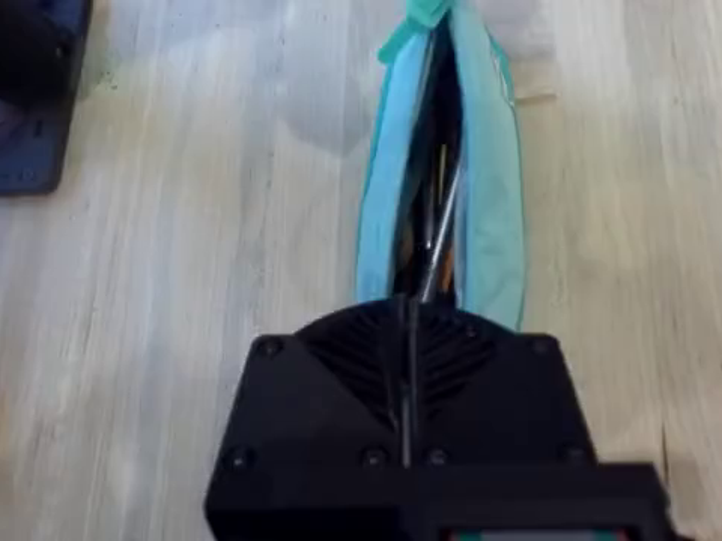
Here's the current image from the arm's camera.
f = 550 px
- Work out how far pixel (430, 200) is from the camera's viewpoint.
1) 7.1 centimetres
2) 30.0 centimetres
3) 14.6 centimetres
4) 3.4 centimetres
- 2) 30.0 centimetres
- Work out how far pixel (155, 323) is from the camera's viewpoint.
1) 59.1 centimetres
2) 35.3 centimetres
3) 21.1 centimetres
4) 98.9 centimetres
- 2) 35.3 centimetres
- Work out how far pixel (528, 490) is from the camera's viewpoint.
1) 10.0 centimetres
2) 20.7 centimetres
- 1) 10.0 centimetres
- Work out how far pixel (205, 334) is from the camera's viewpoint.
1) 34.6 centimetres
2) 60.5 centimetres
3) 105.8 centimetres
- 1) 34.6 centimetres
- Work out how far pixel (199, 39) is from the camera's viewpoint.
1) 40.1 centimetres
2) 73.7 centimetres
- 1) 40.1 centimetres
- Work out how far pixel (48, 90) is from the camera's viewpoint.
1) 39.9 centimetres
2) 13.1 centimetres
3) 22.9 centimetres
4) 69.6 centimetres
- 1) 39.9 centimetres
